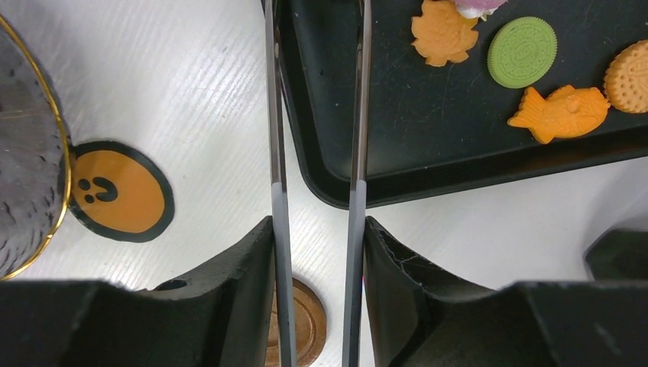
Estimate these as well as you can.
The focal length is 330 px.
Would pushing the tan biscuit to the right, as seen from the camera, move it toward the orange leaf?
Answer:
No.
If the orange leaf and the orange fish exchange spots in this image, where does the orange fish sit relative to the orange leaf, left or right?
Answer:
Left.
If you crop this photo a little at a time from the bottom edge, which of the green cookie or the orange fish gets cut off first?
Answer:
The orange fish.
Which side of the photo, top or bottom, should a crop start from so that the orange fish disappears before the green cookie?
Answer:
Bottom.
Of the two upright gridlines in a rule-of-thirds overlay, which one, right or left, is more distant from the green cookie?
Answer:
Left.
